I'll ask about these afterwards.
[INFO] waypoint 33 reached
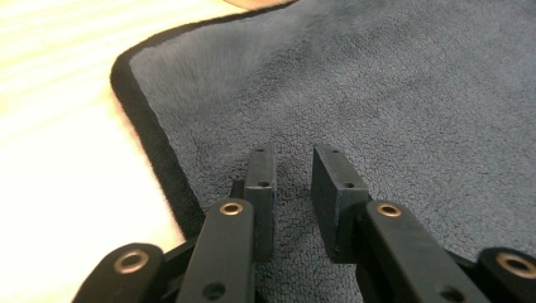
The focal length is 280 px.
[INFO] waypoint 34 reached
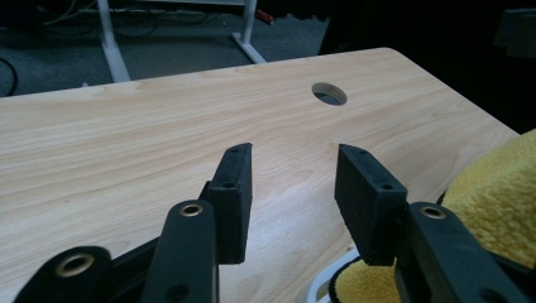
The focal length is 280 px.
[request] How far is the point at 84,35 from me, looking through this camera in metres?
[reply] 1.403m.
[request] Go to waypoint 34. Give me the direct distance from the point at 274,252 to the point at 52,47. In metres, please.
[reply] 1.585m.
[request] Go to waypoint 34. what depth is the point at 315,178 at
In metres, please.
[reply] 0.259m.
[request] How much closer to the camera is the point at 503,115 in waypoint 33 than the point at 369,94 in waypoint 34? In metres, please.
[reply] 0.228m.
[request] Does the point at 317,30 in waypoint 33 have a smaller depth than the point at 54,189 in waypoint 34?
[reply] Yes.
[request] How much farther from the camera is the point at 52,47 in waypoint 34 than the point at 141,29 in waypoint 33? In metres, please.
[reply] 1.135m.
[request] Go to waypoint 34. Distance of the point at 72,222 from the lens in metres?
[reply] 0.182m.
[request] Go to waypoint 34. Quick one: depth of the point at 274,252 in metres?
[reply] 0.200m.
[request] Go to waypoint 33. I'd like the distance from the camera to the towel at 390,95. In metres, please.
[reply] 0.147m.
